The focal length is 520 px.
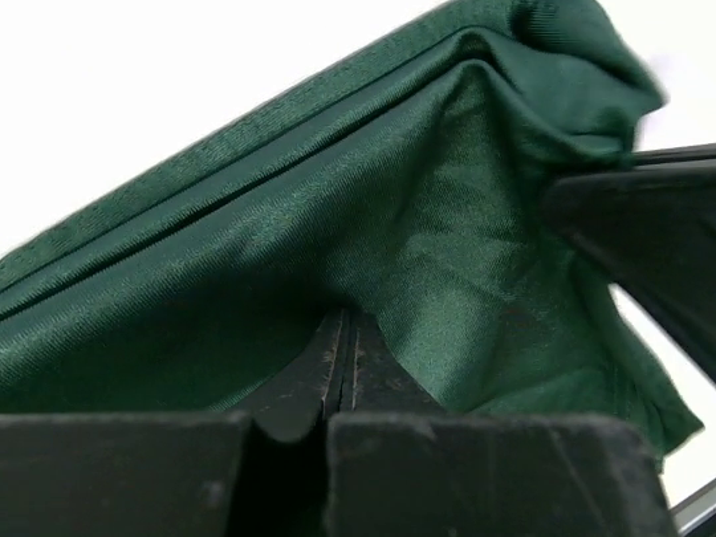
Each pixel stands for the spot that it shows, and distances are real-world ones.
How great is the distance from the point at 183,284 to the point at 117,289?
13 mm

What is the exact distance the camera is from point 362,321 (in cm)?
13.2

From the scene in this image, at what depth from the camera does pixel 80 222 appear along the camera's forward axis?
111 millimetres

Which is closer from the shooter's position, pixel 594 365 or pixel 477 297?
pixel 477 297

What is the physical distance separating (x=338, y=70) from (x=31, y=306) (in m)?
0.085

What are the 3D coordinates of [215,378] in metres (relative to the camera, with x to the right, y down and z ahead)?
(-0.036, 0.028, 0.134)

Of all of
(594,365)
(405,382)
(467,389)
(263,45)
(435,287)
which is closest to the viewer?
(405,382)

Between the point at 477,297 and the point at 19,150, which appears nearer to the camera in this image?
the point at 19,150

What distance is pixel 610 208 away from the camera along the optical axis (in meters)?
0.111

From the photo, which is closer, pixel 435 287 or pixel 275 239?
pixel 275 239

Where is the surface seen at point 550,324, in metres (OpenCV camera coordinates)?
(0.064, 0.019, 0.171)

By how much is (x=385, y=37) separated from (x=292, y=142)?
0.108 ft

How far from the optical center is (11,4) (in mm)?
93

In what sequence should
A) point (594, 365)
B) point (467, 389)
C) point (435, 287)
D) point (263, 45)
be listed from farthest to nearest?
1. point (594, 365)
2. point (467, 389)
3. point (435, 287)
4. point (263, 45)

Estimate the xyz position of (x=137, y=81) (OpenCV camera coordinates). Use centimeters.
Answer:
(-4.5, -3.8, 10.6)

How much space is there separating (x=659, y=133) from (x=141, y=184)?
16.8 centimetres

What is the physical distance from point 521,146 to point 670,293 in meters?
0.050

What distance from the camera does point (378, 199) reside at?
0.416 ft

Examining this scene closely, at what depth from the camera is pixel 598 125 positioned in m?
0.126

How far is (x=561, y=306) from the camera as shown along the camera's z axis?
169mm

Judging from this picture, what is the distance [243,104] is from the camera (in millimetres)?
116

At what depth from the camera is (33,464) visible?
33mm

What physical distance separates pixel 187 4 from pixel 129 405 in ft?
0.300
